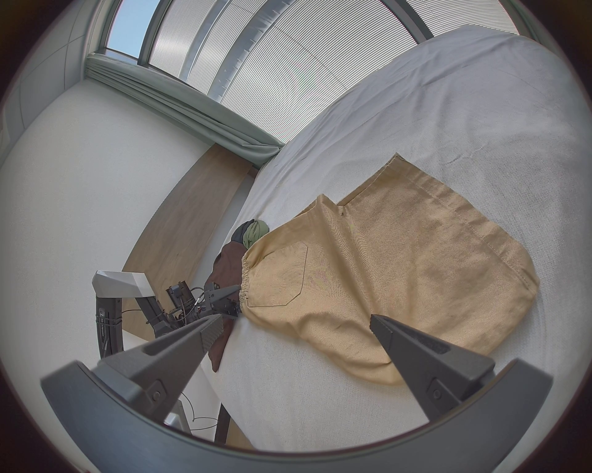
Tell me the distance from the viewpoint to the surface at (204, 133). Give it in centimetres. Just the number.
102.4
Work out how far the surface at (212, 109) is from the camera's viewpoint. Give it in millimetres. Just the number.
910
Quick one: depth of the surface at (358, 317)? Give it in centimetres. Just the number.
16.1
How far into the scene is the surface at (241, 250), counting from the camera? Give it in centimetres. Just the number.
53.3
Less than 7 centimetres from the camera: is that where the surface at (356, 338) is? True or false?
false
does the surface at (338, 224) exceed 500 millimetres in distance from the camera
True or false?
false
